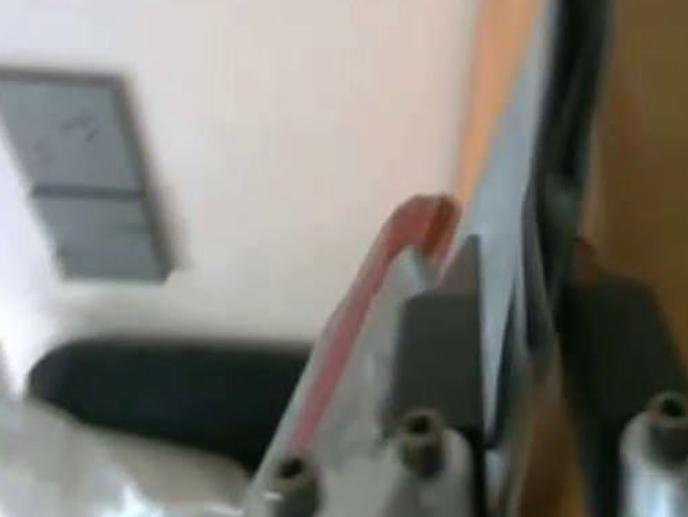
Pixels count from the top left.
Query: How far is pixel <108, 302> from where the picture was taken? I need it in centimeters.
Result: 65.0 cm
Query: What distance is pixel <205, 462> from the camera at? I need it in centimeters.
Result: 65.5 cm
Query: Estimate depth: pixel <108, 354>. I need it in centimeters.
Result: 68.7 cm
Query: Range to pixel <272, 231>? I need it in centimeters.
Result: 56.7 cm
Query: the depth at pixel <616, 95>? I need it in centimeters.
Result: 16.5 cm
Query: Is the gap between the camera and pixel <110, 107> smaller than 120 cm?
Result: yes
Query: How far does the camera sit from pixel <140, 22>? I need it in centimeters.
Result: 44.7 cm
